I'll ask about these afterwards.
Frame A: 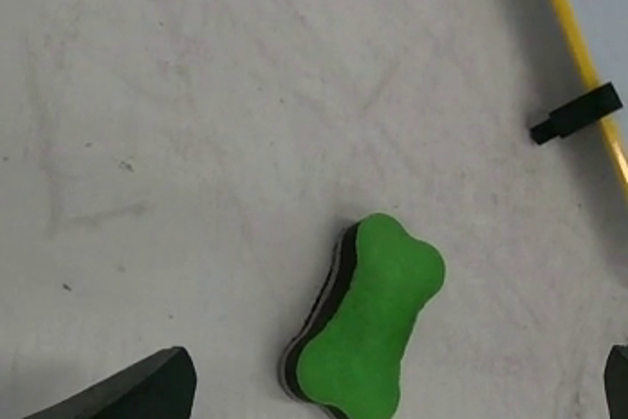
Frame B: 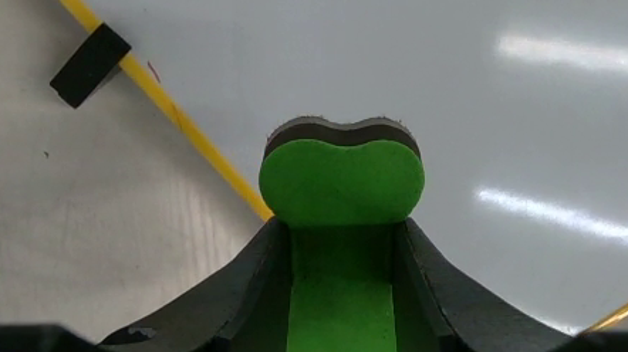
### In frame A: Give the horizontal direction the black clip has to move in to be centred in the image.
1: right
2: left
2

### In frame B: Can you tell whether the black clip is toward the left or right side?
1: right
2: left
2

